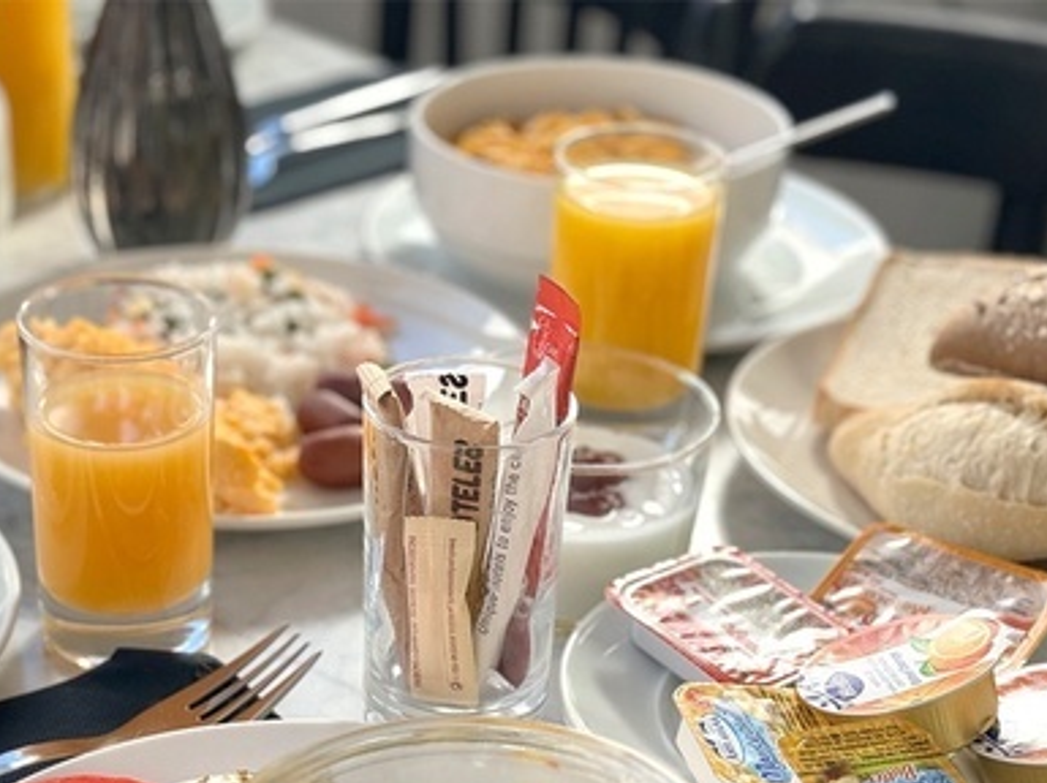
What's the actual width across the glass of orange juice at (121,463)?
~5.4 centimetres.

Can you tell how far the white plate at (303,504) is from the camera?
~107.0 centimetres.

In this picture, how far from the camera is the glass of orange juice at (121,463)?
~97.0 centimetres.

Along whichever side is longest, how long is the white ceramic bowl at (523,202)?
~14.4 centimetres.

Longest visible extent of the glass of orange juice at (121,463)?
~11.0 centimetres.

How far into the scene is the foil lid on jam cup at (939,585), counting from the camera?
~99.0 centimetres.

